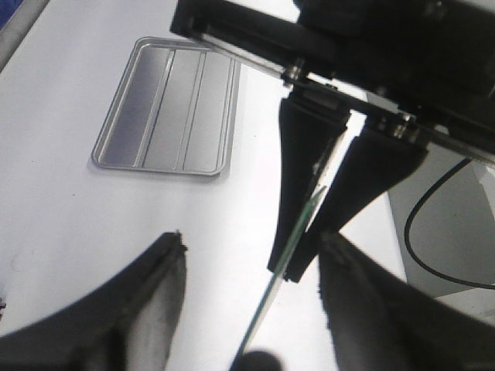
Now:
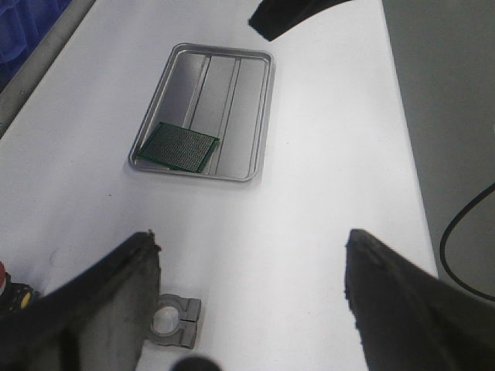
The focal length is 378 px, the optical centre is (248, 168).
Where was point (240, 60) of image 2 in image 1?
[206, 53]
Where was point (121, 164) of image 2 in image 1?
[84, 162]
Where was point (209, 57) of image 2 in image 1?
[173, 51]
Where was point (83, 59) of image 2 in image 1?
[42, 54]
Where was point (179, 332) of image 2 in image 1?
hidden
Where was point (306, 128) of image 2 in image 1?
[273, 120]
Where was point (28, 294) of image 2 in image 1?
out of view
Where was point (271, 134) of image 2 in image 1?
[239, 128]
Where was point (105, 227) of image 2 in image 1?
[69, 228]
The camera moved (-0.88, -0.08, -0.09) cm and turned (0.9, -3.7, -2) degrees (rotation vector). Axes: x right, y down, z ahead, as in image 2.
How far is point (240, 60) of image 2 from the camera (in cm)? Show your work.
In image 1: (206, 53)
Lens distortion: small
With the camera's turn undone = (206, 53) rotated by (-0.9, 3.7, 2) degrees = (235, 59)
Disparity in x = 235 - 240 = -5 px, too small to triangulate
Depth by eye ≈ 55.0 cm
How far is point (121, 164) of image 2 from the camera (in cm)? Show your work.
In image 1: (84, 162)
Lens distortion: small
With the camera's turn undone = (84, 162) rotated by (-0.9, 3.7, 2) degrees = (112, 163)
Disparity in x = 112 - 121 = -9 px, too small to triangulate
Depth by eye ≈ 43.0 cm
